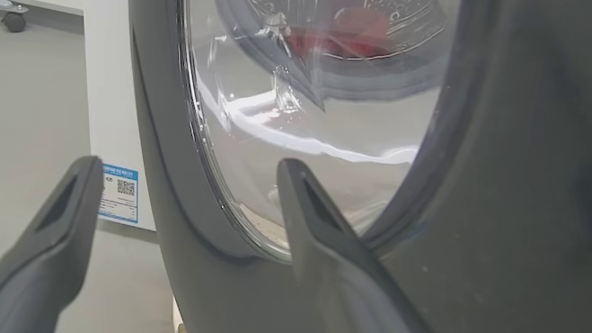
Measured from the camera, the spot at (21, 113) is 31 inches away.
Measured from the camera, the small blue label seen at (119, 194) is 22 inches away.
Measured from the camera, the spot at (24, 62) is 36 inches away.
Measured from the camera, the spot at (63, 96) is 34 inches away.
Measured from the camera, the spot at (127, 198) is 23 inches away.
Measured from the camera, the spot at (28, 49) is 38 inches away.
